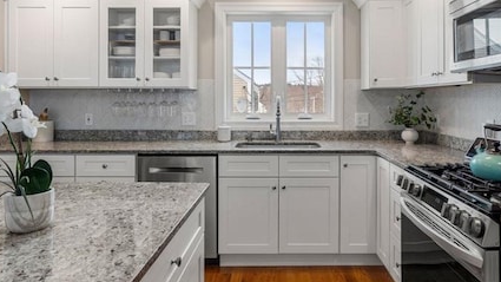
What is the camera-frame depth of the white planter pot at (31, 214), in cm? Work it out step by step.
Opposite edges: (3, 211), (54, 211)
Actual size across the line of sight ≈ 14.8 cm
Apparent size = 54 − 3 = 51 px
Focal length ≈ 350 px
Depth = focal length × actual size ÷ apparent size = 350 × 14.8 ÷ 51 = 101.6 cm
